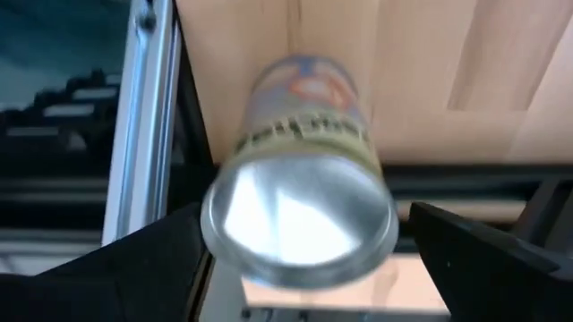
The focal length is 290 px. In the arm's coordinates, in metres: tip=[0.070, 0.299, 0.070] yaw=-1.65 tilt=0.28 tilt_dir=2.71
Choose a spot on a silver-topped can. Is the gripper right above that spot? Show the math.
Silver-topped can: pixel (300, 215)
Going straight down, the gripper lands at: (314, 211)
Offset right in the picture ≈ -0.005 m
Offset up in the picture ≈ 0.003 m
Picture right, in the arm's axes = (cos(yaw), sin(yaw)) = (cos(-1.65), sin(-1.65)) = (-0.079, -0.997)
Picture up, in the arm's axes = (-sin(yaw), cos(yaw)) = (0.997, -0.079)
Move = offset right · picture right + offset up · picture up = -0.005 · (-0.079, -0.997) + 0.003 · (0.997, -0.079) = (0.003, 0.005) m
Target = tip + move = (0.070, 0.299) + (0.003, 0.005) = (0.073, 0.304) m
Length of the move = √(0.003² + 0.005²) = 0.006 m
Lined up (within 0.02 m)? 0.006 < 0.02, so yes
